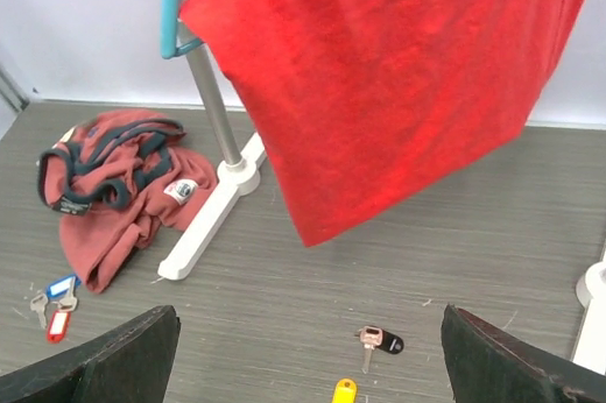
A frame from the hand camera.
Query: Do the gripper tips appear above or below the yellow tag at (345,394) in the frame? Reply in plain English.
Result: The gripper tips appear above the yellow tag at (345,394) in the frame.
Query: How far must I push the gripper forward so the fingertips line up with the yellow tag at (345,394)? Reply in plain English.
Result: About 0.121 m along the axis.
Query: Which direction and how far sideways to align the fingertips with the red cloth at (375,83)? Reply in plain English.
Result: 0.046 m right, approximately.
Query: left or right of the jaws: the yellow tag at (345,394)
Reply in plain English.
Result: It's right for the yellow tag at (345,394).
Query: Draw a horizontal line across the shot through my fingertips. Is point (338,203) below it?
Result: No.
